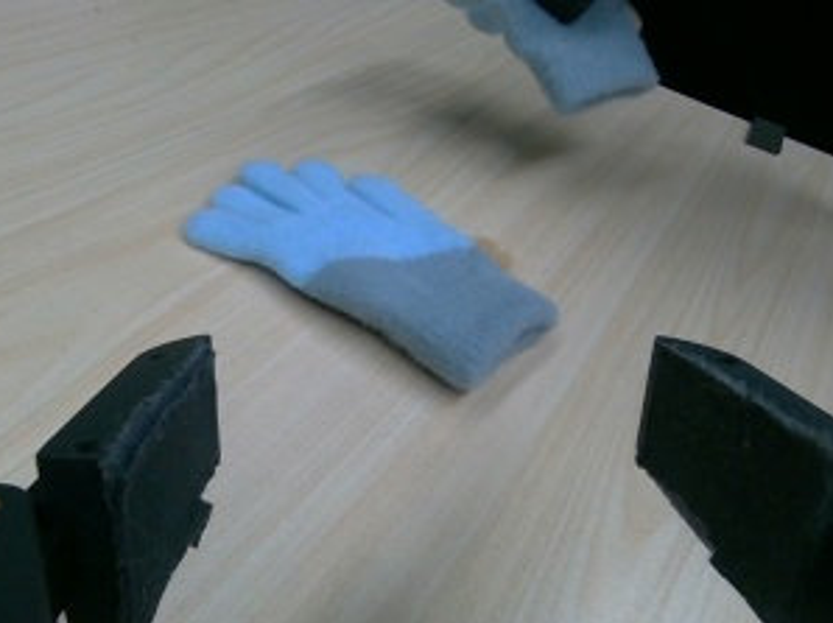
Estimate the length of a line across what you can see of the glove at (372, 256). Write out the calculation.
Actual size ~ 13.0 cm
Opposite edges: (238, 183), (530, 342)
Size in pixels = sqrt((530 - 238)**2 + (342 - 183)**2) = 332 px
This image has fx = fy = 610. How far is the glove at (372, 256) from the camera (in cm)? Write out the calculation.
Depth = focal length * actual size / size in pixels = 610 * 13.0 / 332 = 23.9 cm
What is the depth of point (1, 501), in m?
0.062
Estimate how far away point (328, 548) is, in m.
0.153
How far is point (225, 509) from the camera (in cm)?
15.5
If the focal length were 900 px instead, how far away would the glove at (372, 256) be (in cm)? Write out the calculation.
Depth = focal length * actual size / size in pixels = 900 * 13.0 / 332 = 35.2 cm
